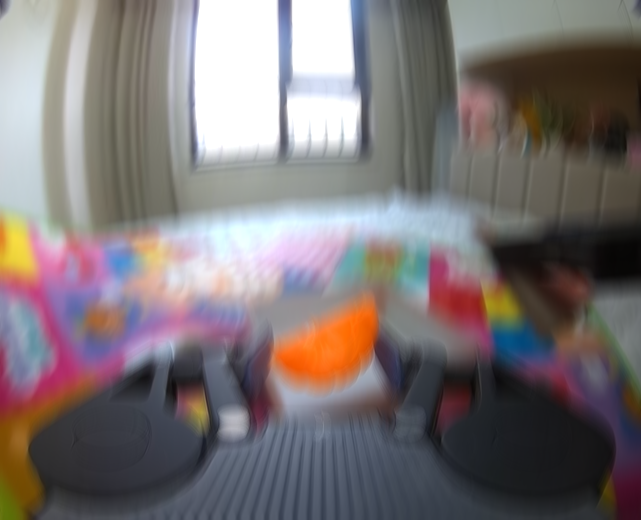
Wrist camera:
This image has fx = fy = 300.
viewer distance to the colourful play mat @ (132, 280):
53 cm
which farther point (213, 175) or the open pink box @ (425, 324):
Point (213, 175)
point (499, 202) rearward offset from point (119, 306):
79 cm
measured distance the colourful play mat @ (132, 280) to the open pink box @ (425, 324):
55 cm
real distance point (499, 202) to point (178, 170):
196 cm
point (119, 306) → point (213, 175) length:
170 cm
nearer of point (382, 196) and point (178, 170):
Point (178, 170)
